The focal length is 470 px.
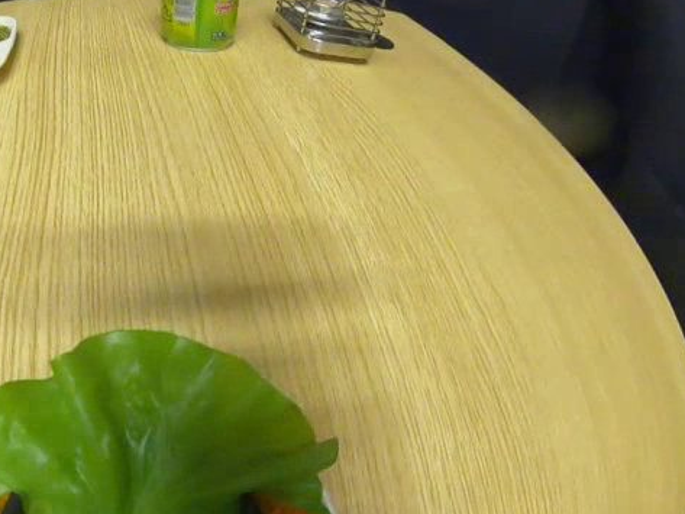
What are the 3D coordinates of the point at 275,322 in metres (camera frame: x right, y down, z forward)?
(-0.028, 0.031, 0.197)

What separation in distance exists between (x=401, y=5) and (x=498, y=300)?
55.8cm

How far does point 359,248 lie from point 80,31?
1.093ft

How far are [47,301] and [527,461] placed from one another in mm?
234

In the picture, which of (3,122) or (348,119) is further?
(348,119)

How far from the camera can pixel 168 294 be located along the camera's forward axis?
7.45 inches

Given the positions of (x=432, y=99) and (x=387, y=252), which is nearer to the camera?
(x=387, y=252)

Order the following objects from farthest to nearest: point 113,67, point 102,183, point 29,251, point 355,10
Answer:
1. point 355,10
2. point 113,67
3. point 102,183
4. point 29,251

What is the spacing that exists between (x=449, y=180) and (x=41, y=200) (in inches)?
9.66

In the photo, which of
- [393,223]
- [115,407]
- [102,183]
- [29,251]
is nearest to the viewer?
[115,407]

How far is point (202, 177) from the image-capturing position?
243 mm

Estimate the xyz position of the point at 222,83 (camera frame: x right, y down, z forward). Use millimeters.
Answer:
(-73, -143, 313)

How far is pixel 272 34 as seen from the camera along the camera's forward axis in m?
0.390

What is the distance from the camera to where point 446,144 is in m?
0.338

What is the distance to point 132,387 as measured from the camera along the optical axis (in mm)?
132

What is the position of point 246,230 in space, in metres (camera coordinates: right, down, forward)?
(-0.045, -0.014, 0.226)

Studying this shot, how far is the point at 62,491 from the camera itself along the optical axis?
0.107m

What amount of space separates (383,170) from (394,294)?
0.101 m

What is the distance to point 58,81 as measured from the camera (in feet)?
0.904

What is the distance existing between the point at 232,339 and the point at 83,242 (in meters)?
0.087

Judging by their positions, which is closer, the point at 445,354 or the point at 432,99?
the point at 445,354

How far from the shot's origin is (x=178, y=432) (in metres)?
0.128

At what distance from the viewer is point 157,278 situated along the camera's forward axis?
0.193 m
